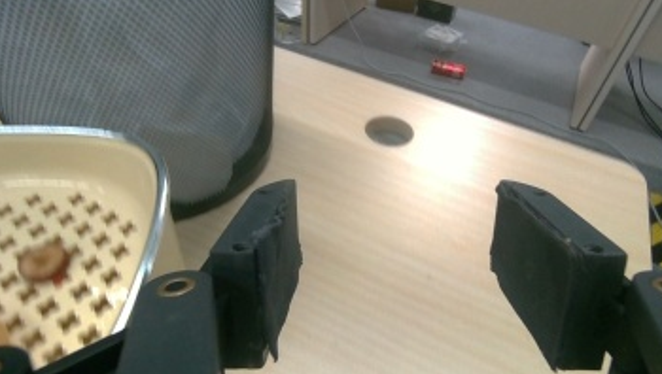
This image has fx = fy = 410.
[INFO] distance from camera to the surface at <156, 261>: 6.1 inches
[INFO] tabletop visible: Yes
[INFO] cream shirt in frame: No
